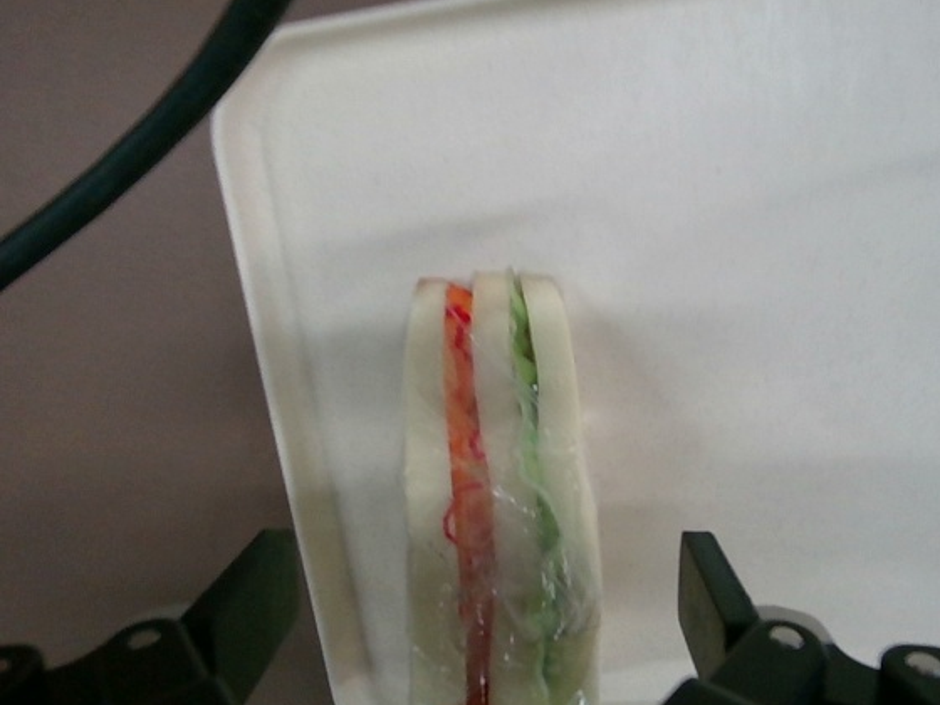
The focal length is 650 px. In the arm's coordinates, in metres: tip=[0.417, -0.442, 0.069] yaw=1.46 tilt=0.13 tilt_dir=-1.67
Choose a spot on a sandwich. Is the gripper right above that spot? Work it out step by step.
Sandwich: at (496, 492)
Where the gripper would land: (502, 517)
Error right in the image: about -0.003 m
Error up in the image: about 0.007 m
Image right, in the arm's axes = (cos(yaw), sin(yaw)) = (cos(1.46), sin(1.46)) = (0.111, 0.994)
Image up, in the arm's axes = (-sin(yaw), cos(yaw)) = (-0.994, 0.111)
Move = error right * image right + error up * image up = -0.003 * (0.111, 0.994) + 0.007 * (-0.994, 0.111) = (-0.007, -0.002) m
Target = tip + move = (0.417, -0.442) + (-0.007, -0.002) = (0.410, -0.444) m
Length of the move = sqrt((-0.007)^2 + (-0.002)^2) = 0.007 m
Lined up (within 0.02 m)? 0.007 < 0.02, so yes
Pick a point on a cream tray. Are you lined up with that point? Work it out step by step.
Cream tray: at (806, 255)
Where the gripper would land: (502, 517)
Error right in the image: about 0.089 m
Error up in the image: about 0.067 m
Image right, in the arm's axes = (cos(yaw), sin(yaw)) = (cos(1.46), sin(1.46)) = (0.111, 0.994)
Image up, in the arm's axes = (-sin(yaw), cos(yaw)) = (-0.994, 0.111)
Move = error right * image right + error up * image up = 0.089 * (0.111, 0.994) + 0.067 * (-0.994, 0.111) = (-0.057, 0.096) m
Target = tip + move = (0.417, -0.442) + (-0.057, 0.096) = (0.360, -0.346) m
Length of the move = sqrt((-0.057)^2 + 0.096^2) = 0.112 m
Lined up (within 0.02 m)? 0.112 >= 0.02, so no
